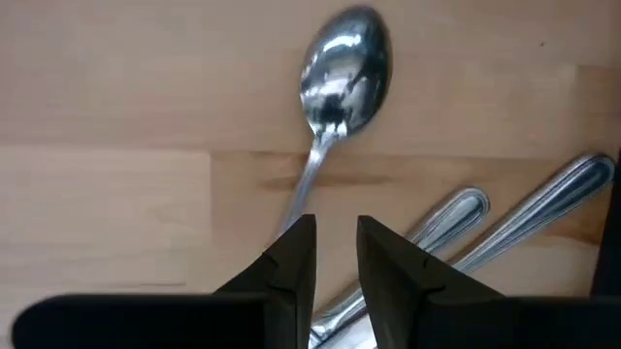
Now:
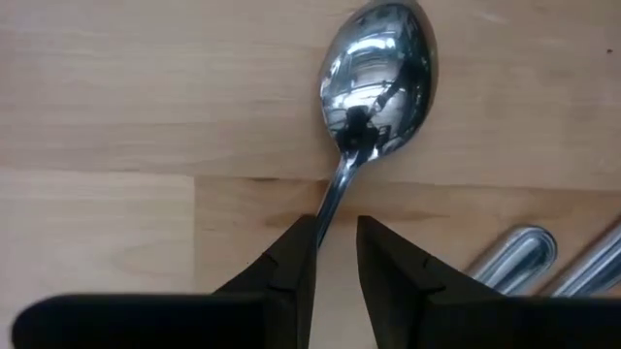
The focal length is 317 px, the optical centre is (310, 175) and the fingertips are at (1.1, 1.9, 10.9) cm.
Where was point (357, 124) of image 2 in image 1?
[329, 108]
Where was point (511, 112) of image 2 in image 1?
[457, 97]
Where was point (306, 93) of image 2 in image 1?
[289, 85]
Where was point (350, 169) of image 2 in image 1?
[323, 144]
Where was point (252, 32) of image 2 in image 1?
[248, 39]
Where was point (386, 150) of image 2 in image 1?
[353, 129]
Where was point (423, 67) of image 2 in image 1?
[381, 60]
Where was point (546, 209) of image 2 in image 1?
[484, 174]
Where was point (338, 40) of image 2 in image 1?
[315, 40]
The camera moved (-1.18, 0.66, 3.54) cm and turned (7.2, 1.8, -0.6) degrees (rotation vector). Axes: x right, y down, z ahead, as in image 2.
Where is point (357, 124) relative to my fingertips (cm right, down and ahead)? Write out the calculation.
Same point in image 1: (329, 108)
Lens distortion: small
Corrected for the turn = (329, 108) rotated by (-7.2, -1.8, 0.6) degrees = (319, 149)
Disparity in x = 319 − 357 = -38 px
Pixels from centre = 319 − 310 = 9 px
Depth = (focal length × move right − pixels from centre × move ahead) ÷ disparity = (317 × (-1.18) − 9 × 3.54) ÷ (-38) = (-374.06 − 31.86) ÷ (-38) = -405.92 ÷ (-38) = 10.7 cm
Right of the camera = (x − centre x) × depth ÷ focal length = (357 − 310) × 10.7 ÷ 317 = 1.6 cm
Down from the camera = (y − centre y) × depth ÷ focal length = (124 − 175) × 10.7 ÷ 317 = -1.7 cm
Offset = (right, down, depth) − fingertips = (1.6, -1.7, 10.7) − (1.1, 1.9, 10.9) = (0.5, -3.6, -0.2) cm
If I closed now, would that point be between the fingertips? no
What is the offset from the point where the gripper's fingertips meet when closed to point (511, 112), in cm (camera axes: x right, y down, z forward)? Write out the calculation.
Same point in image 1: (457, 97)
Lens distortion: small
Corrected for the turn = (457, 97) rotated by (-7.2, -1.8, 0.6) degrees = (443, 140)
Disparity in x = 443 − 511 = -68 px
Pixels from centre = 443 − 310 = 133 px
Depth = (focal length × move right − pixels from centre × move ahead) ÷ disparity = (317 × (-1.18) − 133 × 3.54) ÷ (-68) = (-374.06 − 470.82) ÷ (-68) = -844.88 ÷ (-68) = 12.4 cm
Right of the camera = (x − centre x) × depth ÷ focal length = (511 − 310) × 12.4 ÷ 317 = 7.9 cm
Down from the camera = (y − centre y) × depth ÷ focal length = (112 − 175) × 12.4 ÷ 317 = -2.5 cm
Offset = (right, down, depth) − fingertips = (7.9, -2.5, 12.4) − (1.1, 1.9, 10.9) = (6.8, -4.4, 1.5) cm
If I closed now, would that point be between the fingertips? no
